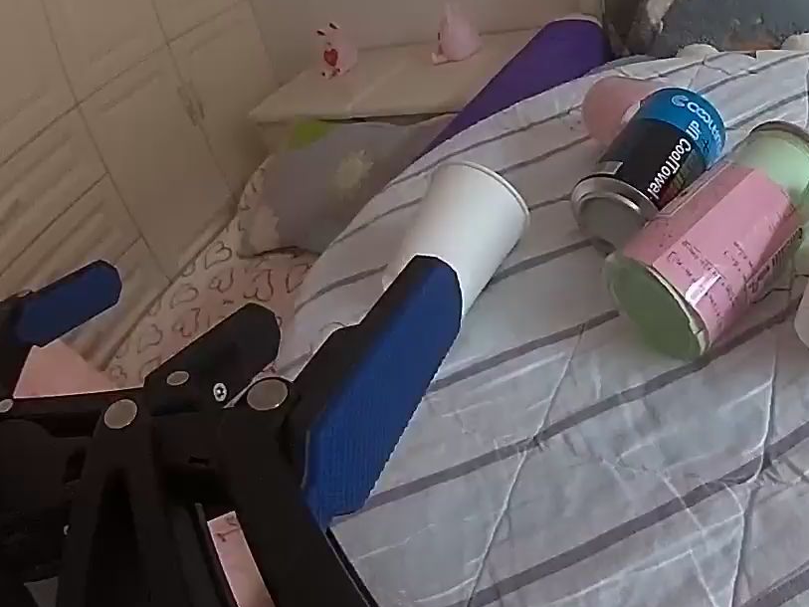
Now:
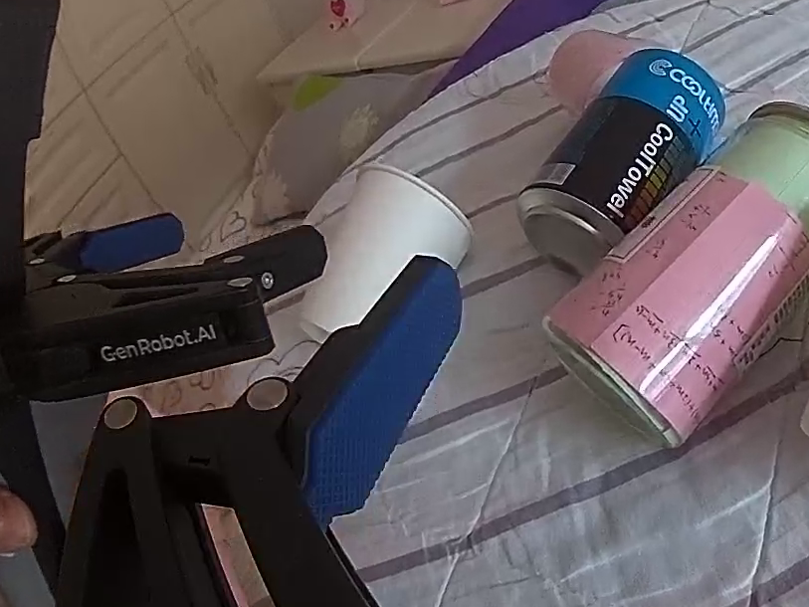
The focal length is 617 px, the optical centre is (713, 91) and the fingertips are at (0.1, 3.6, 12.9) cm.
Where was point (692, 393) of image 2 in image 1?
[718, 304]
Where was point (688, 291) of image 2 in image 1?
[715, 234]
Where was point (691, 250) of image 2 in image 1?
[716, 208]
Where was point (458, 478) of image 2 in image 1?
[523, 397]
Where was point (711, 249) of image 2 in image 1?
[730, 209]
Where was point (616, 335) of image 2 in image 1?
[669, 258]
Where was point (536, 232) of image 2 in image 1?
[587, 216]
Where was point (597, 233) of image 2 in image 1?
[639, 210]
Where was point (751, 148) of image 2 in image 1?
[754, 149]
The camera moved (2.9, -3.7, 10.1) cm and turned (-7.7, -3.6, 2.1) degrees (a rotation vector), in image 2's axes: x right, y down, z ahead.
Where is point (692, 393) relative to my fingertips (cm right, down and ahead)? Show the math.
Match in image 1: (718, 304)
Lens distortion: too large to triangulate
Depth by eye ~ 18.0 cm
Right of the camera ~ -0.7 cm
Down from the camera ~ 9.7 cm
From the fingertips = (right, down, depth) - fingertips = (-0.7, 9.7, 18.0) - (0.1, 3.6, 12.9) = (-0.8, 6.1, 5.1) cm
Would closing now pinch that exact spot? no
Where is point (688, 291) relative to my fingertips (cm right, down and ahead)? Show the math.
Match in image 1: (715, 234)
Lens distortion: small
Corrected for the turn = (715, 234) rotated by (7.7, 3.6, -2.1) degrees = (757, 148)
Disparity in y = 148 - 291 = -143 px
Pixels from centre = 148 - 91 = 57 px
Depth = (focal length * move down - pixels from centre * move ahead) / disparity = (617 * (-3.7) - 57 * 10.1) / (-143) = (-2282.9 - 575.7) / (-143) = -2858.6 / (-143) = 20.0 cm
Right of the camera ~ -0.9 cm
Down from the camera ~ 6.7 cm
From the fingertips = (right, down, depth) - fingertips = (-0.9, 6.7, 20.0) - (0.1, 3.6, 12.9) = (-1.0, 3.1, 7.1) cm
Would closing now pinch that exact spot? no
